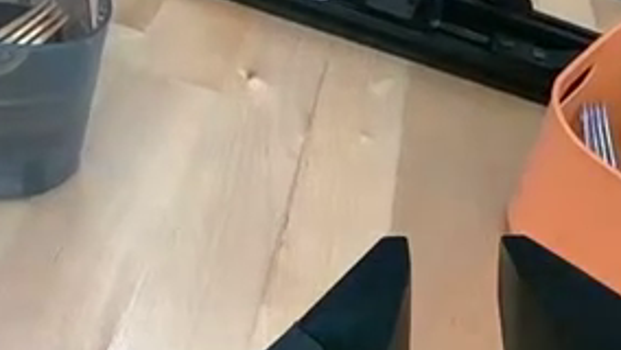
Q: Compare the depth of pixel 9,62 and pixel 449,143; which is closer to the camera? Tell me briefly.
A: Pixel 9,62.
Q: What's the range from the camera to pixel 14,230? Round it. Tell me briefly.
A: 28 cm or so.
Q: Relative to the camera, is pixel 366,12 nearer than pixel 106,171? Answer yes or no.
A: No.
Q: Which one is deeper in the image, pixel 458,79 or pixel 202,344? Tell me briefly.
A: pixel 458,79
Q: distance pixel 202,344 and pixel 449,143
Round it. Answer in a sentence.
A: I get 18 cm.
